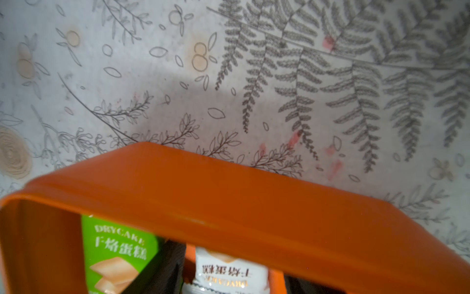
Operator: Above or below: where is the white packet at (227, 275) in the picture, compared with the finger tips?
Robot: In the picture, the white packet at (227, 275) is below the finger tips.
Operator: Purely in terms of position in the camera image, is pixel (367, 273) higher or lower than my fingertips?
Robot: Pixel (367, 273) is lower in the camera image.
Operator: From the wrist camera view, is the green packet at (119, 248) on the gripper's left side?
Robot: yes
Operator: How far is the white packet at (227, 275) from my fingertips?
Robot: The distance from the fingertips to the white packet at (227, 275) is 0.9 in.
